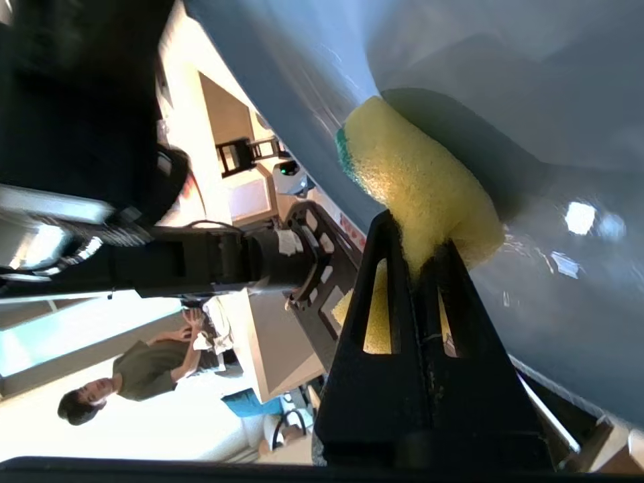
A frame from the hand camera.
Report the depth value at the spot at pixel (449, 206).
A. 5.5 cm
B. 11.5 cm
B.
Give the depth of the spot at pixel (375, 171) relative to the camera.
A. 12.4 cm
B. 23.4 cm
A.
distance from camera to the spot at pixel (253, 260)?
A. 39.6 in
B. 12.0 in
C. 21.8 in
C.
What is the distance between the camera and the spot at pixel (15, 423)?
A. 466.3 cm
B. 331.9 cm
B.
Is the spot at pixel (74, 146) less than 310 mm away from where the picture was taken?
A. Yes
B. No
A.
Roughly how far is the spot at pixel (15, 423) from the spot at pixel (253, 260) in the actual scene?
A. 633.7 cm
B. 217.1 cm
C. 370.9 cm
C.
